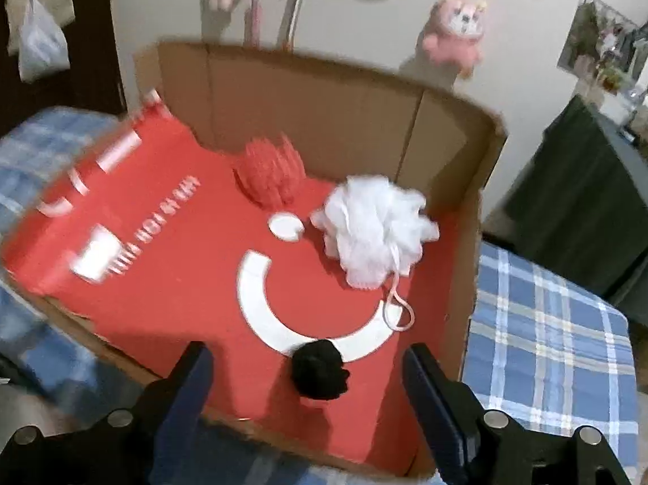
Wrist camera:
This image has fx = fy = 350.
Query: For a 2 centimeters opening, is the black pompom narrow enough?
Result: Nope
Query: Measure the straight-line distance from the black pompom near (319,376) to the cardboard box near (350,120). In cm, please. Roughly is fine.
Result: 23
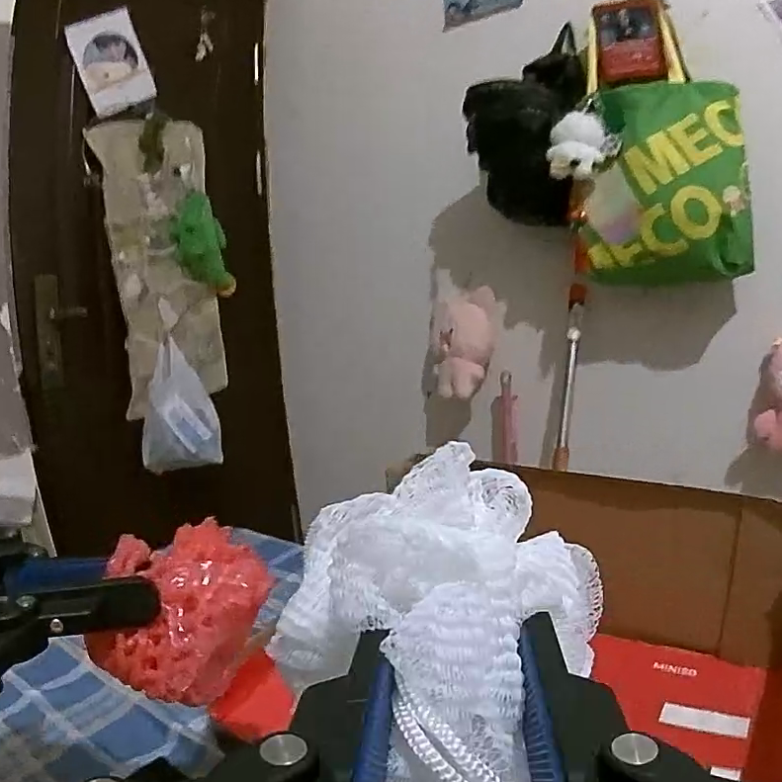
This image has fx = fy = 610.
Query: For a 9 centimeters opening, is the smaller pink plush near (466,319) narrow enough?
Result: Nope
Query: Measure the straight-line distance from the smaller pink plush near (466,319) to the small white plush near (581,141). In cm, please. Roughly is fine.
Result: 51
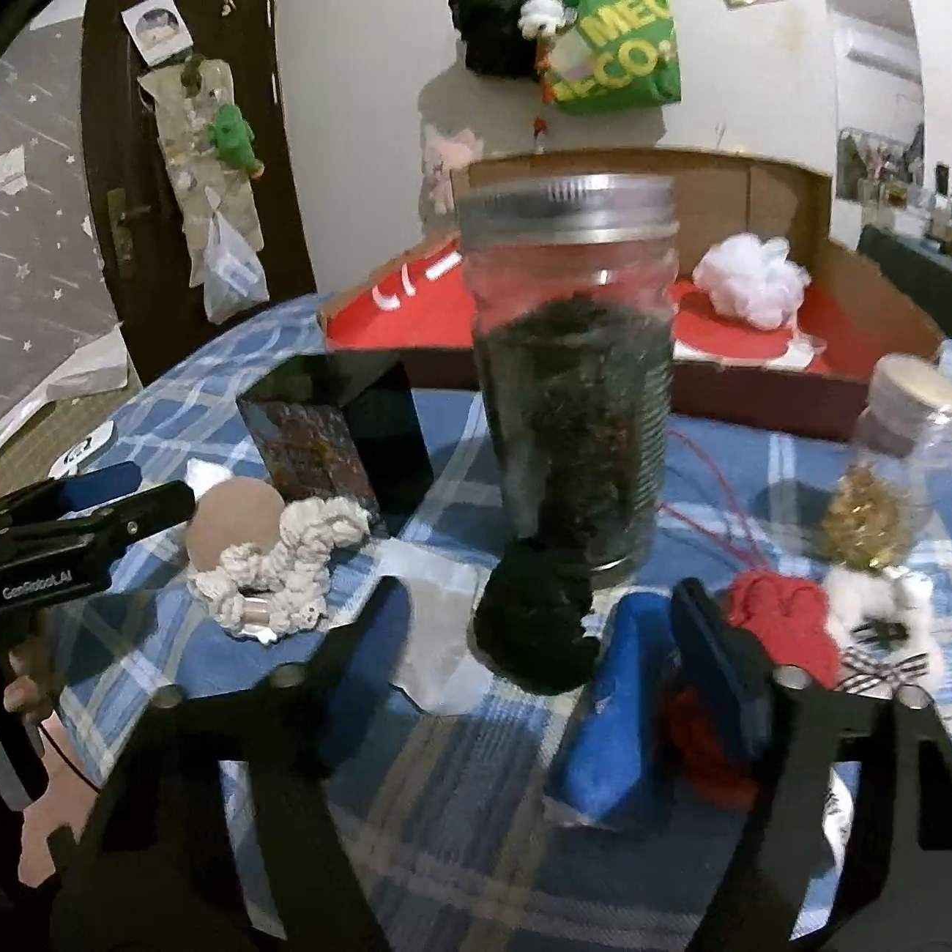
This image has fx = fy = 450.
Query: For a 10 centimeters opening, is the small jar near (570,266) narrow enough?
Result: Yep
